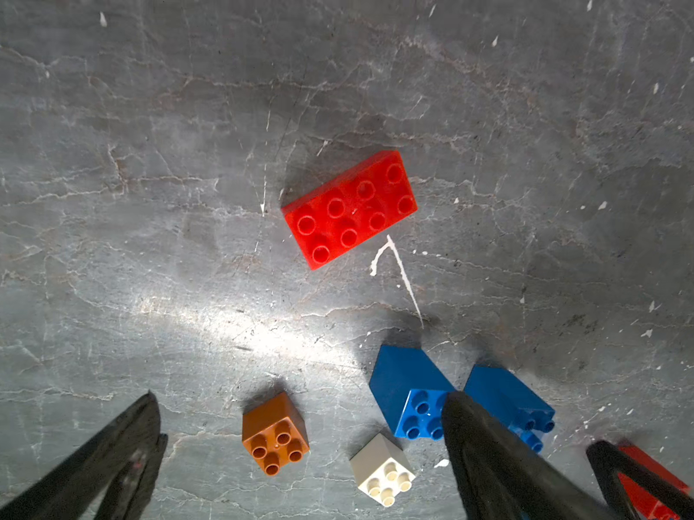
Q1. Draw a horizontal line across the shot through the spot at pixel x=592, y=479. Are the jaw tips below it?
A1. No.

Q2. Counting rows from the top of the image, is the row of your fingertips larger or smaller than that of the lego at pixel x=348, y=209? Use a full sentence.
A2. The row number is larger for the fingertips.

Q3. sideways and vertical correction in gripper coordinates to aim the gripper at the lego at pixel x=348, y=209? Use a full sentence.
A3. Move the gripper 2.2 centimeters to the right and 3.9 centimeters up.

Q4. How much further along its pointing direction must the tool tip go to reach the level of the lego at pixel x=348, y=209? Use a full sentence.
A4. For the fingertips to be even with the lego at pixel x=348, y=209, the arm must advance 7.6 centimeters.

